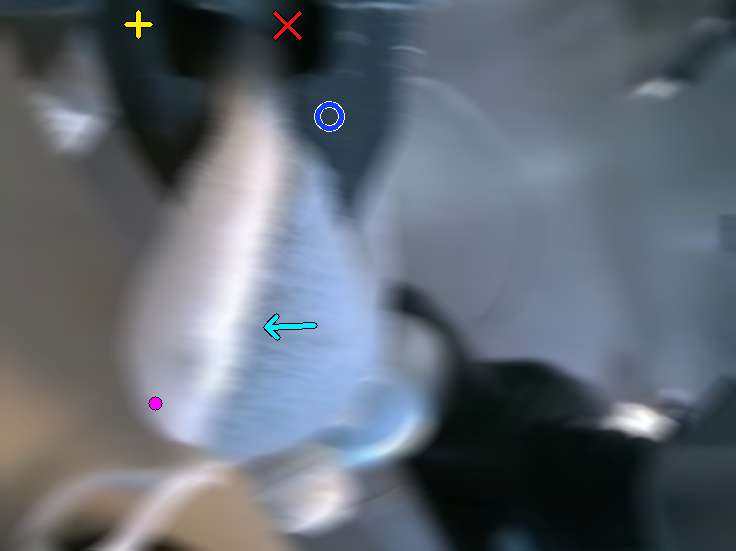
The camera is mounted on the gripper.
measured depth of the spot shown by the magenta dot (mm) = 99
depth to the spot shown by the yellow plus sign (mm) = 68
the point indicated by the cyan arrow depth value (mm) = 92
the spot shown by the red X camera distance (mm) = 76
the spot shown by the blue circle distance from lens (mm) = 79
